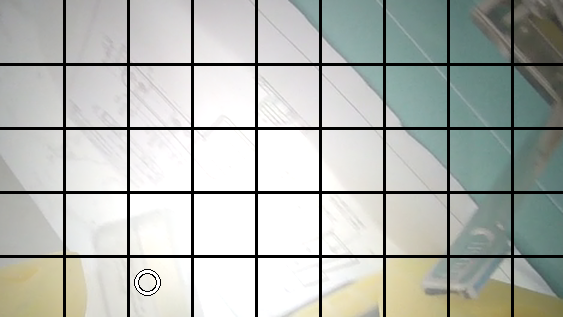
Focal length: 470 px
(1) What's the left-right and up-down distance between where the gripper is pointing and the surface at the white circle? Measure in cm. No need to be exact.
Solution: 3 centimeters to the left, 4 centimeters down
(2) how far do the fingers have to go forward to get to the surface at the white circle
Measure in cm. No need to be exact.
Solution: 3 centimeters
